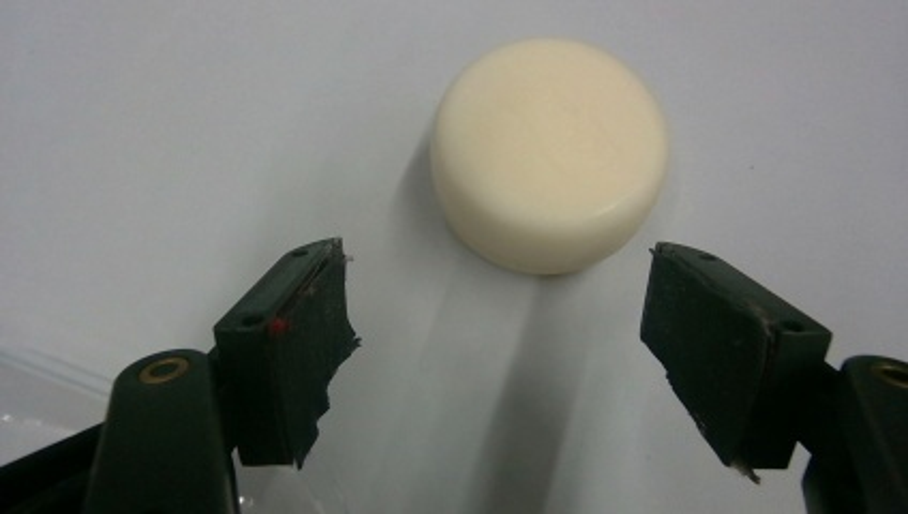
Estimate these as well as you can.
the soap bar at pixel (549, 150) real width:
6 cm
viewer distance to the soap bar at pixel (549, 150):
12 cm
